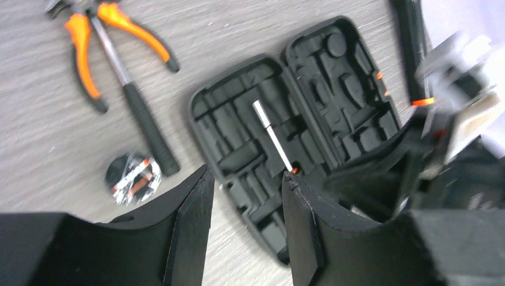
- Which direction, left or right, do you sweep the tool kit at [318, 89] to get it farther from the gripper, as the camera sees it?
(A) left
(B) right
- B
- Would a rightward sideways sweep of the gripper, in the camera's view, be the direction that could clip the tool kit?
(A) no
(B) yes
- B
